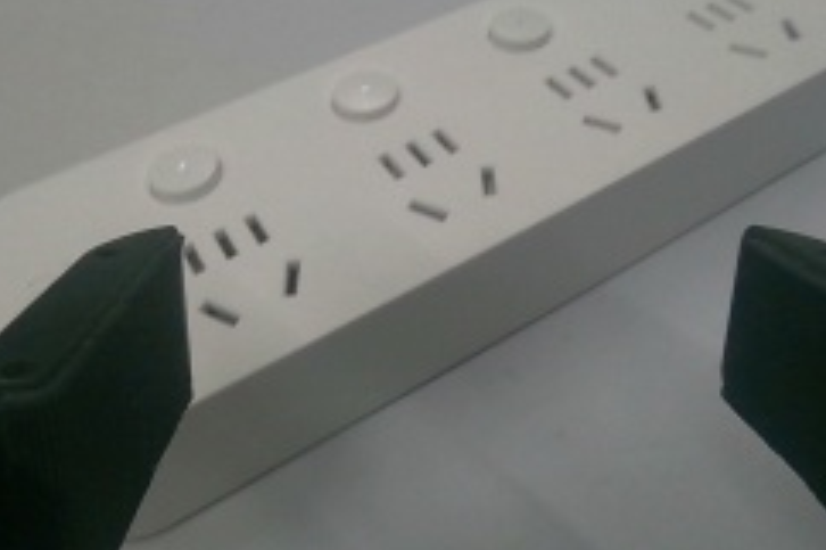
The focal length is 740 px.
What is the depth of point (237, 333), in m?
0.12
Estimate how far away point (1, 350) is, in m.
0.07
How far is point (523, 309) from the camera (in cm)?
14.6
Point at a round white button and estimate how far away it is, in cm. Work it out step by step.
Position in the image: (186, 169)
Endpoints: (148, 174), (220, 174)
Apparent span = 220 - 148 = 72 px
True span ~ 1.4 cm
Distance from the camera = focal length * true span / apparent span = 740 * 1.4 / 72 = 14.4 cm
